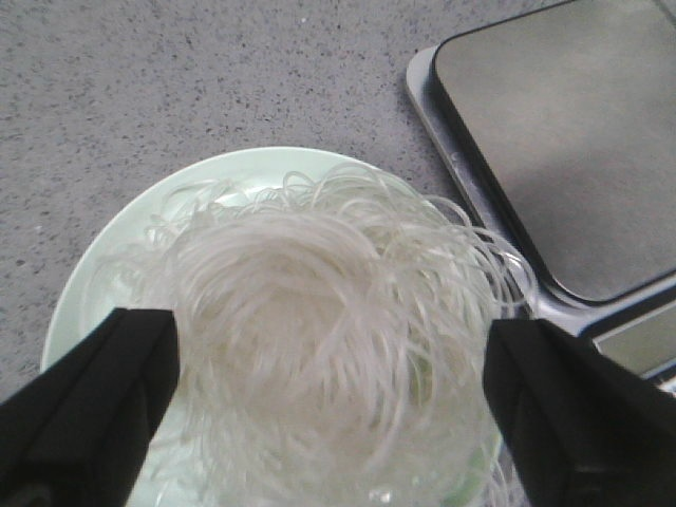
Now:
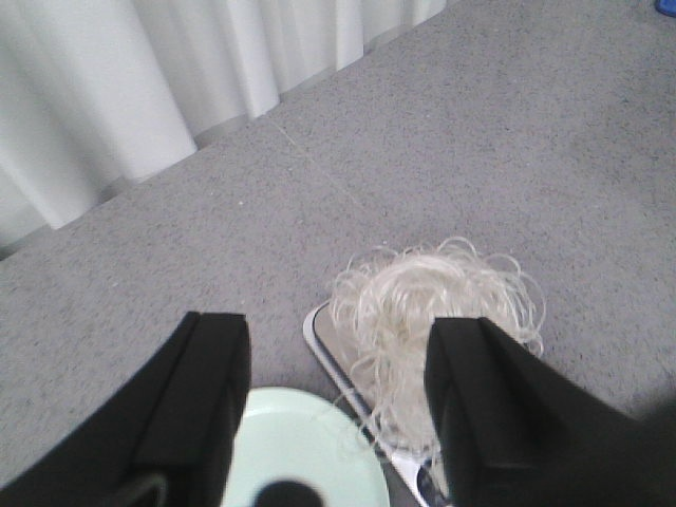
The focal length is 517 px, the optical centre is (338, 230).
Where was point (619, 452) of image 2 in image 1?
on the gripper
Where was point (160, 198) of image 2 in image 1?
out of view
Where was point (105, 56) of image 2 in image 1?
out of view
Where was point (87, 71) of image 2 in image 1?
out of view
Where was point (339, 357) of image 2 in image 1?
[474, 114]
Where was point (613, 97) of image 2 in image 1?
out of view
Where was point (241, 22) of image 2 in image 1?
out of view
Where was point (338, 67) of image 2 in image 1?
out of view
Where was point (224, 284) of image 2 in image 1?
out of view
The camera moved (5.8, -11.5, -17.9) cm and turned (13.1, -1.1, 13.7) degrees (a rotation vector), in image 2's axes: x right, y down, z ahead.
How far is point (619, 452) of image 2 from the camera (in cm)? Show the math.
Match in image 1: it moves with the camera, so can't triangulate
Depth ~ 6.7 cm
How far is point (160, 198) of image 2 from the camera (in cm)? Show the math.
Match in image 1: out of view, so can't triangulate
Depth ~ 57.9 cm
